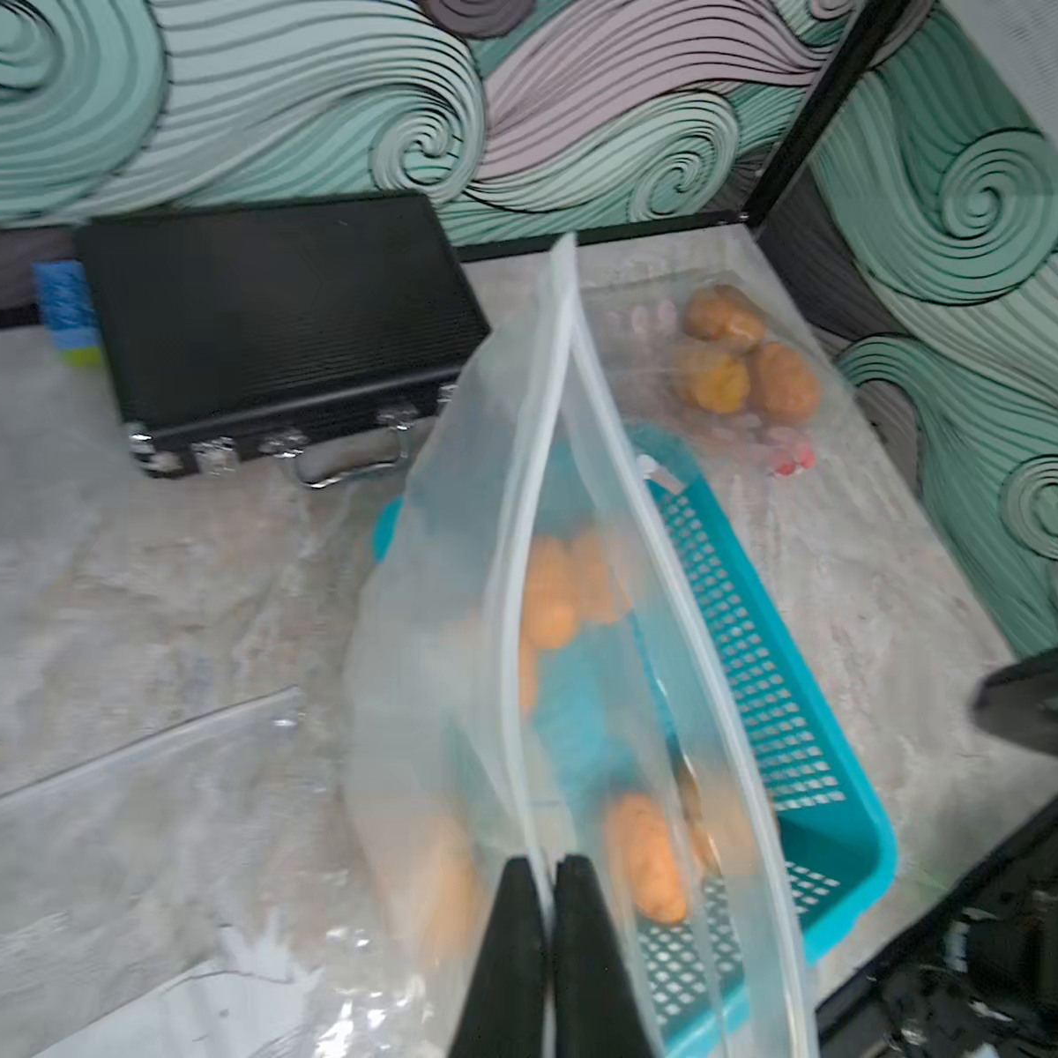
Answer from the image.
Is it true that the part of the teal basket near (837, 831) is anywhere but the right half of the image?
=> no
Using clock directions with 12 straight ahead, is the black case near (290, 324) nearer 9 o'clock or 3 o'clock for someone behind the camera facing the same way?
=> 9 o'clock
